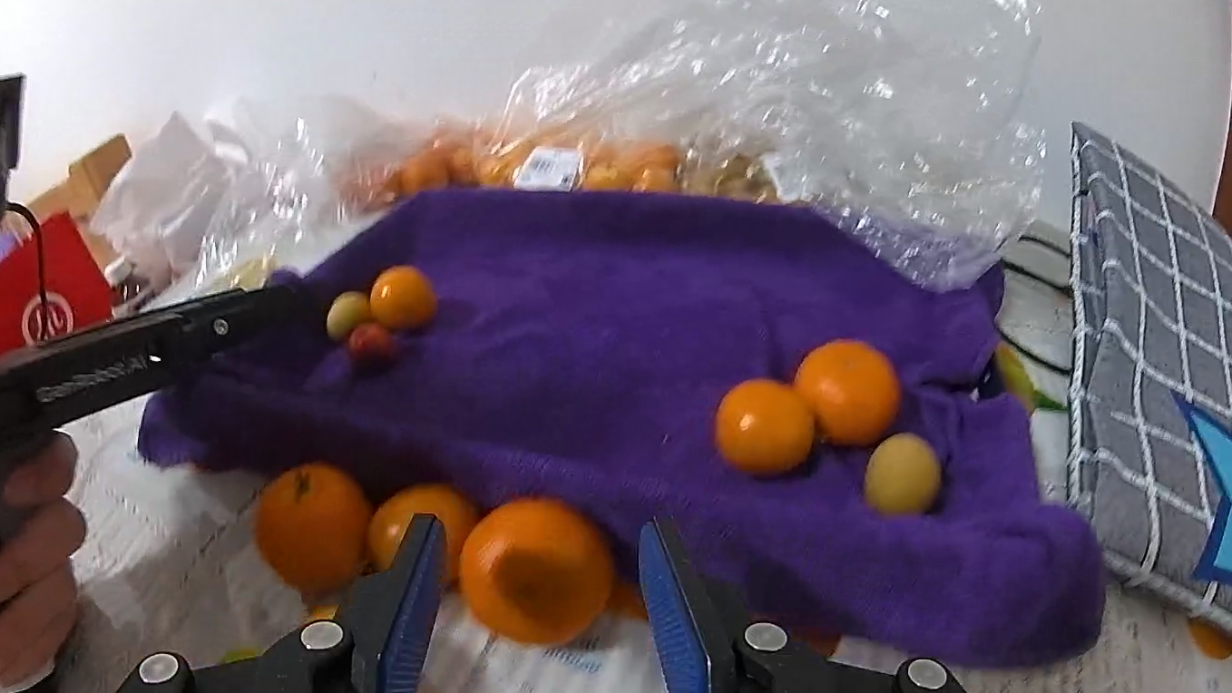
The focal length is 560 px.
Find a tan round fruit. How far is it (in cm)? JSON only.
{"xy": [901, 481], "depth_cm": 14.5}
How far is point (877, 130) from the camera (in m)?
0.256
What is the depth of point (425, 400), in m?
0.238
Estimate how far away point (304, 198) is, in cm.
40.1
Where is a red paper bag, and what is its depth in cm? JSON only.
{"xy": [79, 297], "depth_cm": 58.5}
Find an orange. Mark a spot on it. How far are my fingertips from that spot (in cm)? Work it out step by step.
Where the fingertips would meet: at (545, 540), depth ~ 12.9 cm
Orange: at (538, 579), depth ~ 13.6 cm
Forward = object depth - fingertip depth = 13.6 - 12.9 = 0.7 cm
Right of the fingertips ~ -0.2 cm
Down from the fingertips ~ 1.2 cm
Total distance = sqrt(forward**2 + right**2 + down**2) = sqrt(0.7**2 + (-0.2)**2 + 1.2**2) = 1.4 cm
